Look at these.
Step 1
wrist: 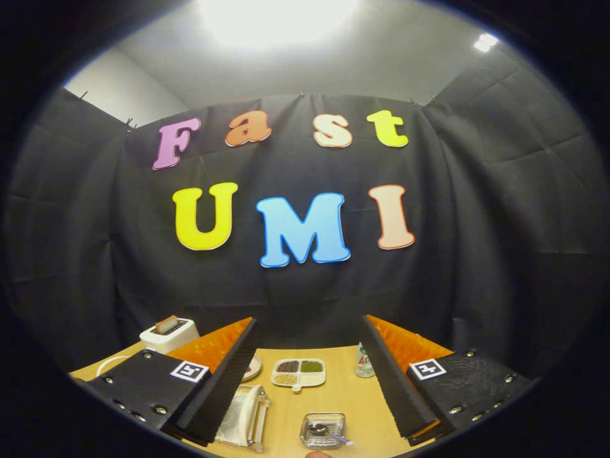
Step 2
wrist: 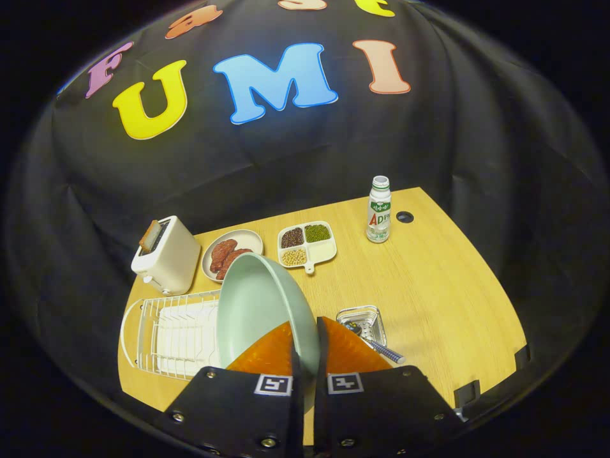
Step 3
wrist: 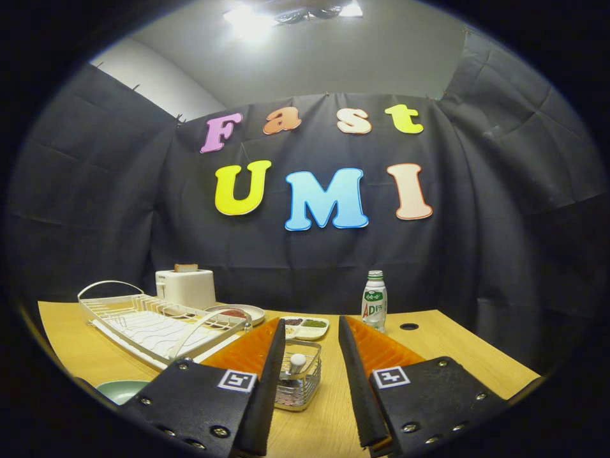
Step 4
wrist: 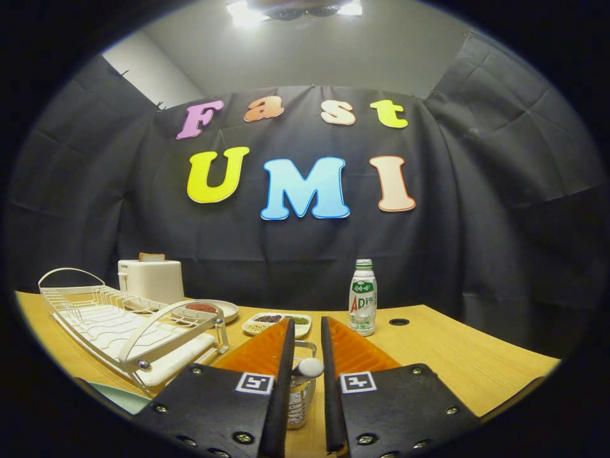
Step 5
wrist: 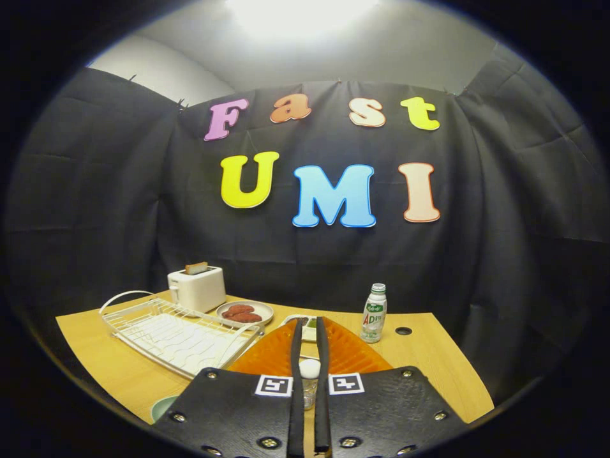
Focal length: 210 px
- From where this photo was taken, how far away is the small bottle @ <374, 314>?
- 18.3 inches.
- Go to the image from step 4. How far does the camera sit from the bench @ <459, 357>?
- 7.7 inches.
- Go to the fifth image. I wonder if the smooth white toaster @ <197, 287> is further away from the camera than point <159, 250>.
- No.
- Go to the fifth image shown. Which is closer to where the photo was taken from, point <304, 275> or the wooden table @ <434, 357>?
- The wooden table @ <434, 357>.
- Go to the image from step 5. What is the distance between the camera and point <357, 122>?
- 33.0 inches.
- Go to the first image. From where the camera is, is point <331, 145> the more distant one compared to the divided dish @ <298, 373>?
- Yes.
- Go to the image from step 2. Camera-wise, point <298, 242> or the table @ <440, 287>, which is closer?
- The table @ <440, 287>.
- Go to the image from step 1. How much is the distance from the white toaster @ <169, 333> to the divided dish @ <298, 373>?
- 16.4 inches.
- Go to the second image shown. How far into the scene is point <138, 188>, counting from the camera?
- 23.6 inches.
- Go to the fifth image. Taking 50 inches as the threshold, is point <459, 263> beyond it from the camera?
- No.
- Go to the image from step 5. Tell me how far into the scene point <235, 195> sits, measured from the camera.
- 36.4 inches.
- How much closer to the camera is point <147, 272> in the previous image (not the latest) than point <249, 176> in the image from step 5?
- 18.8 inches.
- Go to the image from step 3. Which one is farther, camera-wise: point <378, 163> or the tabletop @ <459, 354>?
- Point <378, 163>.
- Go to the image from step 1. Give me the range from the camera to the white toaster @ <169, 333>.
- 17.9 inches.
